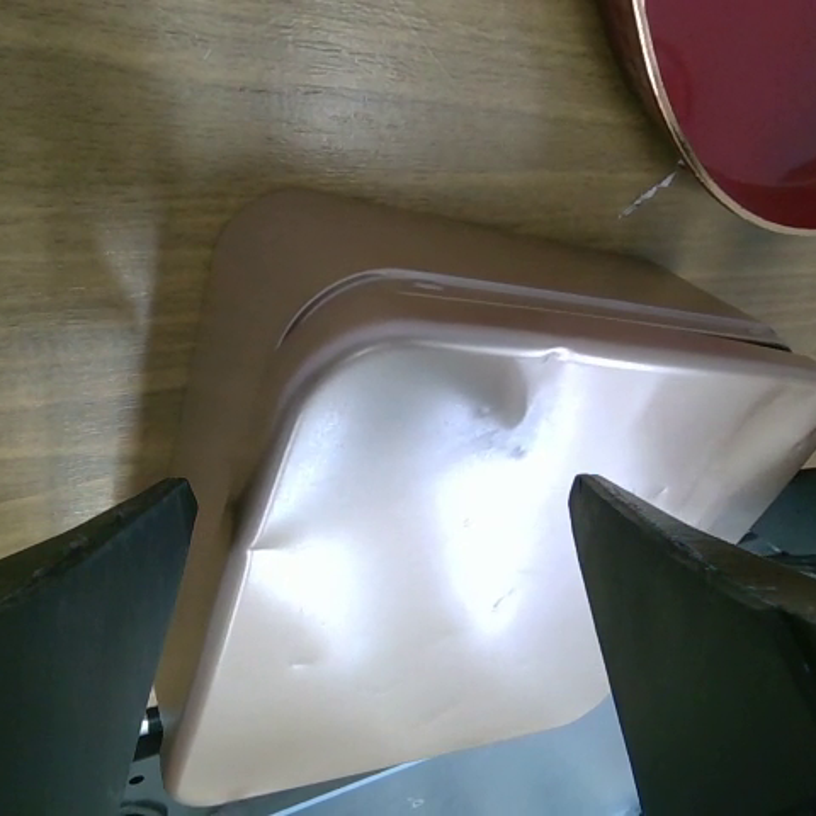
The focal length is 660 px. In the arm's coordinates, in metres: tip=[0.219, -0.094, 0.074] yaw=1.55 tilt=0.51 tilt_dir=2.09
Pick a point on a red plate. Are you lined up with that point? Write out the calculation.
Red plate: pixel (791, 101)
Spot straight below the gripper: (378, 483)
Offset right in the picture: about 0.188 m
Offset up in the picture: about 0.052 m
Picture right, in the arm's axes = (cos(yaw), sin(yaw)) = (cos(1.55), sin(1.55)) = (0.021, 1.000)
Picture up, in the arm's axes = (-sin(yaw), cos(yaw)) = (-1.000, 0.021)
Move = offset right * picture right + offset up * picture up = 0.188 * (0.021, 1.000) + 0.052 * (-1.000, 0.021) = (-0.048, 0.189) m
New position = tip + move = (0.219, -0.094) + (-0.048, 0.189) = (0.171, 0.095) m
Distance to move = sqrt((-0.048)^2 + 0.189^2) = 0.195 m
Lined up (within 0.02 m)? 0.195 >= 0.02, so no
